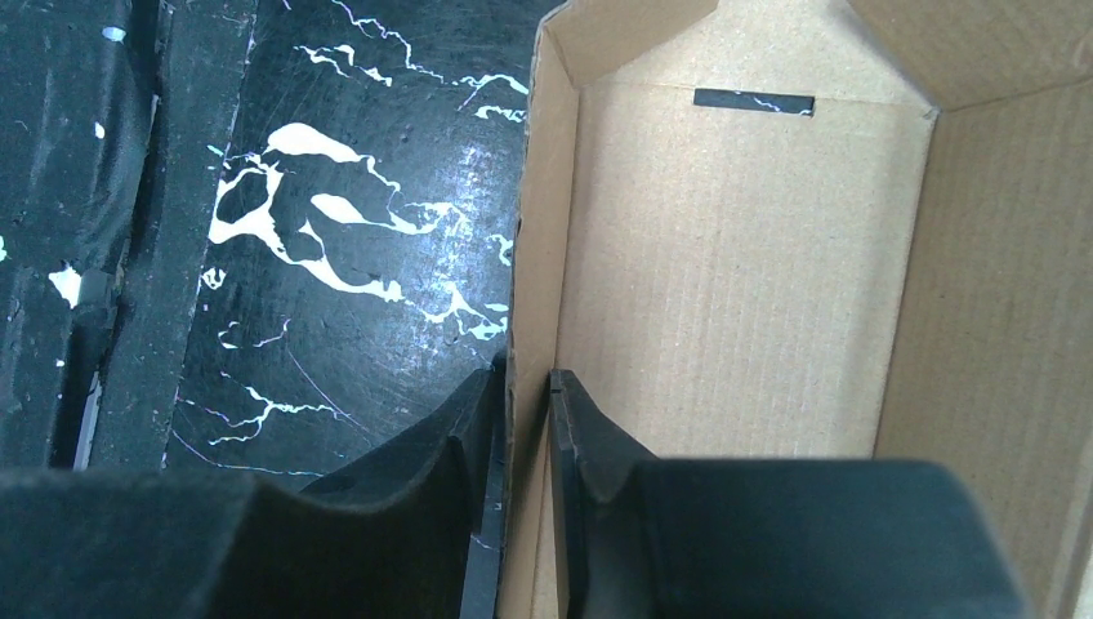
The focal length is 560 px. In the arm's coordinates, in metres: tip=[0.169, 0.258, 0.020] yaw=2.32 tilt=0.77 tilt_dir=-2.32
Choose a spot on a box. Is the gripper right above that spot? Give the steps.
Box: pixel (802, 286)
Where the gripper would land: (518, 381)
Offset right in the image ~ 0.074 m
Offset up in the image ~ 0.025 m
Image right, in the arm's axes = (cos(yaw), sin(yaw)) = (cos(2.32), sin(2.32)) = (-0.681, 0.732)
Image up, in the arm's axes = (-sin(yaw), cos(yaw)) = (-0.732, -0.681)
Move = offset right * image right + offset up * image up = 0.074 * (-0.681, 0.732) + 0.025 * (-0.732, -0.681) = (-0.069, 0.037) m
New position = tip + move = (0.169, 0.258) + (-0.069, 0.037) = (0.100, 0.295) m
Distance to move = sqrt((-0.069)**2 + 0.037**2) = 0.078 m
Lined up (within 0.02 m)? 0.078 >= 0.02, so no
